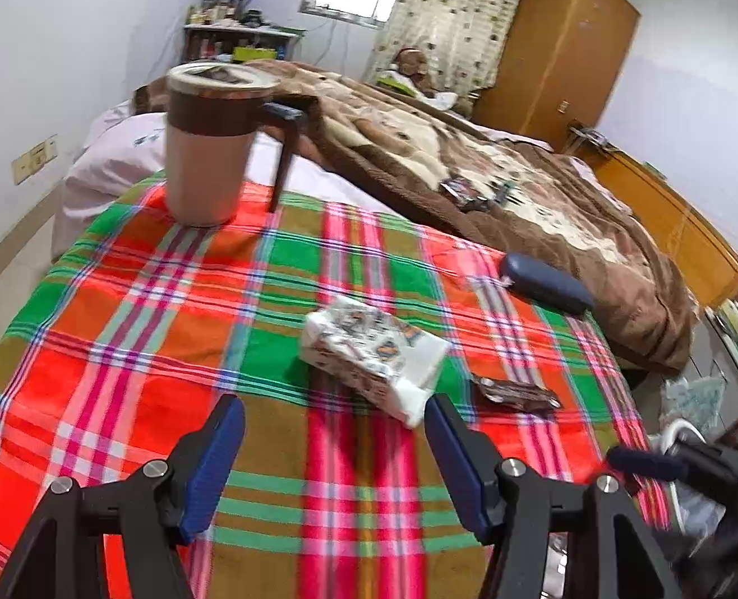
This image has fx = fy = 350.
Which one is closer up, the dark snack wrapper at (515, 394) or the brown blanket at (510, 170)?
That would be the dark snack wrapper.

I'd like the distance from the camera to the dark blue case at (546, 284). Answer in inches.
The dark blue case at (546, 284) sits about 14.2 inches away.

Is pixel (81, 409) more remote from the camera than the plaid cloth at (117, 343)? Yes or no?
no

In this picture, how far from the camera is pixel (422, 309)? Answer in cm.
28.0 centimeters, roughly.

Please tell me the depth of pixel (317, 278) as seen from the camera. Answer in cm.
Approximately 26.6 centimeters.

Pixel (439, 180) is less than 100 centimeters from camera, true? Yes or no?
yes

